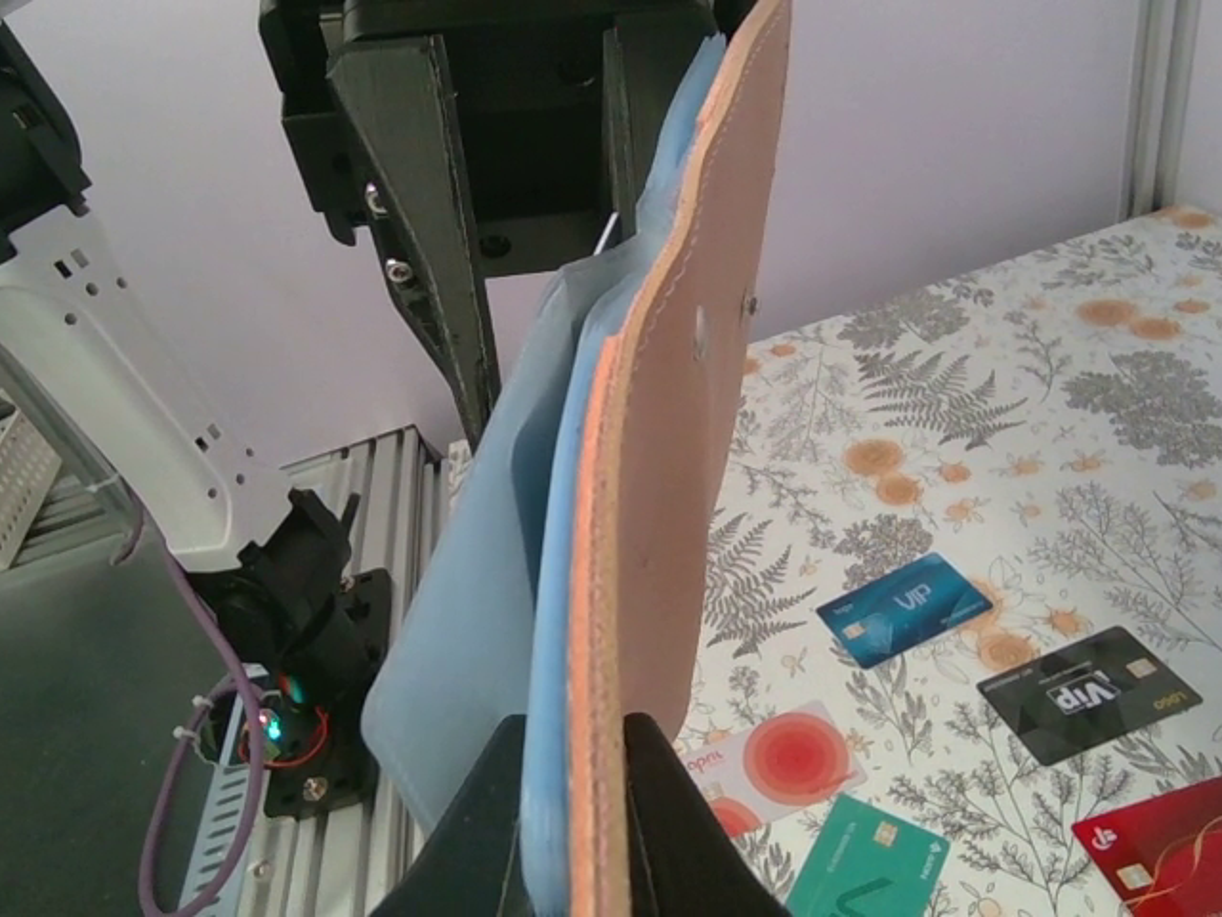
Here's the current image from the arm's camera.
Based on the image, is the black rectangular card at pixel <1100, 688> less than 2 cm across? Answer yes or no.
no

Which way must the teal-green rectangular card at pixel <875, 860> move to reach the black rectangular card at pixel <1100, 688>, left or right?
right

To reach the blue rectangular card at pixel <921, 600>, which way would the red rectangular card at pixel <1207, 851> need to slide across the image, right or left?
left

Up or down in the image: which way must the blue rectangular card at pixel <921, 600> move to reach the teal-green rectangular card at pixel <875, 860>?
down

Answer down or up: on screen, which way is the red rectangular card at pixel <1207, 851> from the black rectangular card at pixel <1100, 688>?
down

